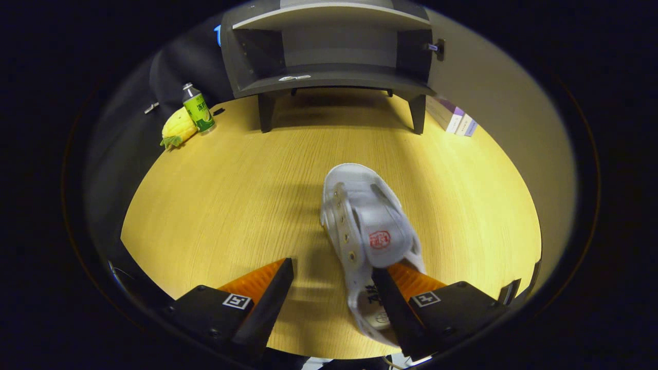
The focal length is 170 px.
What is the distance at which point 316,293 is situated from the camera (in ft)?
0.502

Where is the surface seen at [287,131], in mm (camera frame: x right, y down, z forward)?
(-93, -140, 311)

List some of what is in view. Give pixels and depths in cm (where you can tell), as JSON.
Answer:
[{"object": "white canvas shoe", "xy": [367, 226]}, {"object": "wooden table", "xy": [221, 205], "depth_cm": 21.7}, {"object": "knob", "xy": [435, 48]}, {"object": "green bottle", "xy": [197, 108]}, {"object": "yellow pineapple toy", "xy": [177, 127]}, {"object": "dark grey shoe cabinet", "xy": [329, 76], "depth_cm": 21.2}]

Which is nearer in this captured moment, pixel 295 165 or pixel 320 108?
pixel 295 165

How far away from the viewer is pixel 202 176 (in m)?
0.255

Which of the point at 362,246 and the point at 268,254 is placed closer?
the point at 362,246

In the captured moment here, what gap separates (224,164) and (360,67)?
37.3cm

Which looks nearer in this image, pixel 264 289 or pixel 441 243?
pixel 264 289

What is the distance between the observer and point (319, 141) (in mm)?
287

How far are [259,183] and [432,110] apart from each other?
462 mm

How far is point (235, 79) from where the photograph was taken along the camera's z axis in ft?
0.615

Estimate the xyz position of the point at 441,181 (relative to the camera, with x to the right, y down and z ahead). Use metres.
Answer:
(0.176, -0.019, 0.233)

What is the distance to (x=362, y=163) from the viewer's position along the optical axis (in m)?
0.254

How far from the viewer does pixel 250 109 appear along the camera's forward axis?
0.406 metres

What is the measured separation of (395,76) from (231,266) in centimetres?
44.6

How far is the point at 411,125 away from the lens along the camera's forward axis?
32.0cm

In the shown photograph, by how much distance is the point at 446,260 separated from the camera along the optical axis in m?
0.164

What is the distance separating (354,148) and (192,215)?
309mm
